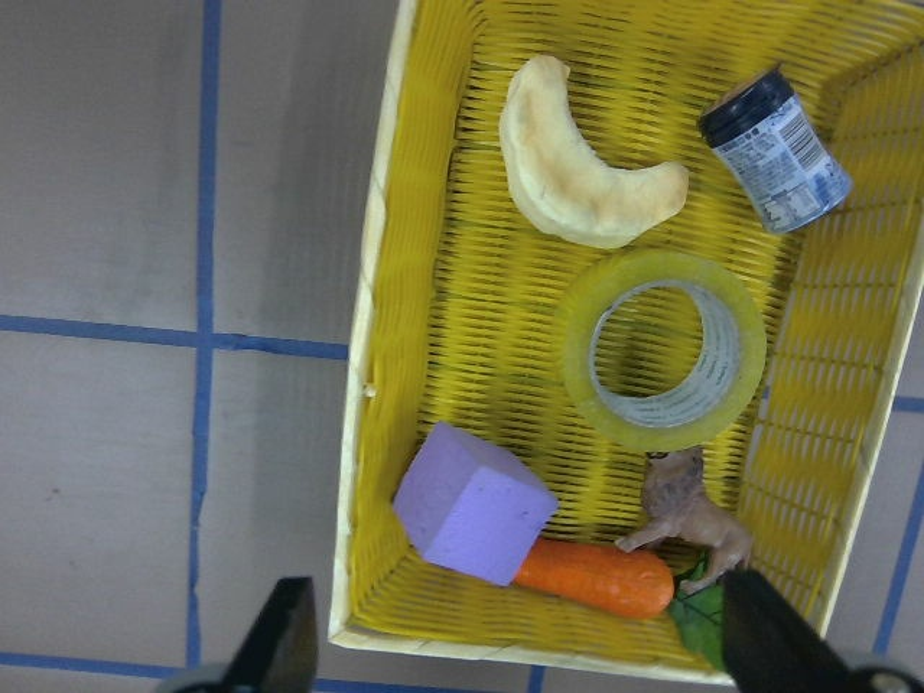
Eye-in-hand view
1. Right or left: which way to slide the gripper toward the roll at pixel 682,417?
Right
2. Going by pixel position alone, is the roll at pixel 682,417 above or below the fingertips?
Above
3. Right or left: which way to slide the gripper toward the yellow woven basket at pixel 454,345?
Left
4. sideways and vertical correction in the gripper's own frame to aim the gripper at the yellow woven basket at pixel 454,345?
Left by 2 cm, up by 3 cm
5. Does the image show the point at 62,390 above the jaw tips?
Yes
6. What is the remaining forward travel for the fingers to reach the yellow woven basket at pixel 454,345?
Roughly 25 cm
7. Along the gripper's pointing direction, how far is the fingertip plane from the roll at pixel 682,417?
Roughly 22 cm
